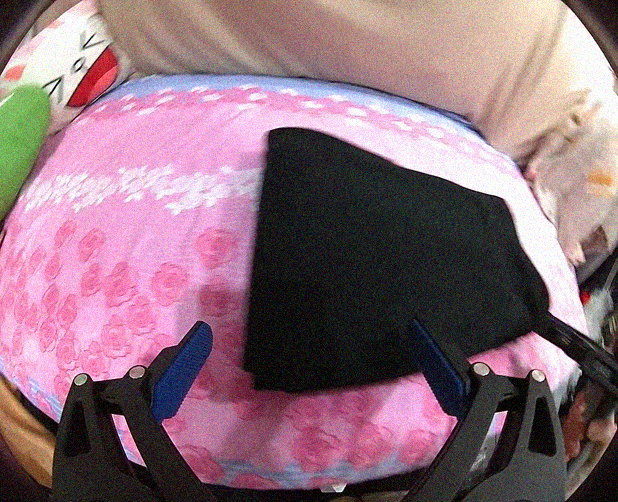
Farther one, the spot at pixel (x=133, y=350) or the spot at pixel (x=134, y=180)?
The spot at pixel (x=134, y=180), I'd say.
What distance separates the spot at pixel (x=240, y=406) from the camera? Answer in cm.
About 12.8 centimetres from the camera.
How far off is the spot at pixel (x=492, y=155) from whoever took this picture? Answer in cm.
That's 48.0 centimetres.
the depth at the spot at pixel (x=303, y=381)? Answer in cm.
About 13.5 centimetres.
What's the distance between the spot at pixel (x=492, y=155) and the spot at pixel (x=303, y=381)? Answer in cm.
Somewhere around 72.4 centimetres.
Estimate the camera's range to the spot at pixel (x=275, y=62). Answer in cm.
Roughly 41.3 centimetres.
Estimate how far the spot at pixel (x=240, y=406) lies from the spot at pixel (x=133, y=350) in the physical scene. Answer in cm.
About 8.9 centimetres, straight-line.
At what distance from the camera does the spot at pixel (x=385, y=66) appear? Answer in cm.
The depth is 38.2 centimetres.
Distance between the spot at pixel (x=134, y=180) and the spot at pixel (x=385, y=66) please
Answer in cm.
Best guess: 52.3 centimetres.
